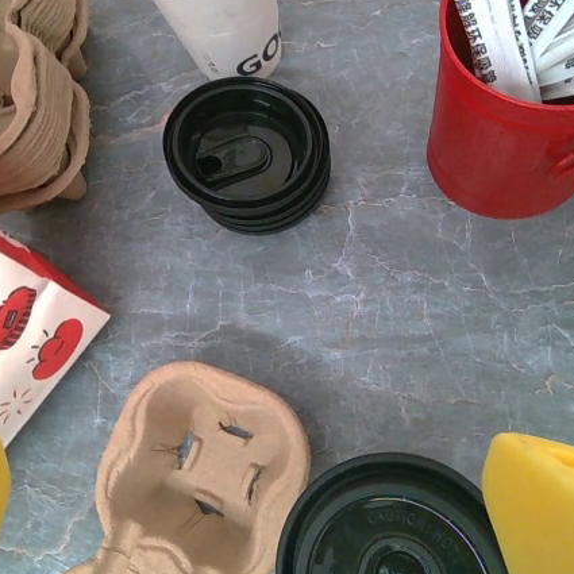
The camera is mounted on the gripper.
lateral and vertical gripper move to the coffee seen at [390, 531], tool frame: right 51mm, down 94mm
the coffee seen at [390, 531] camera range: 184mm
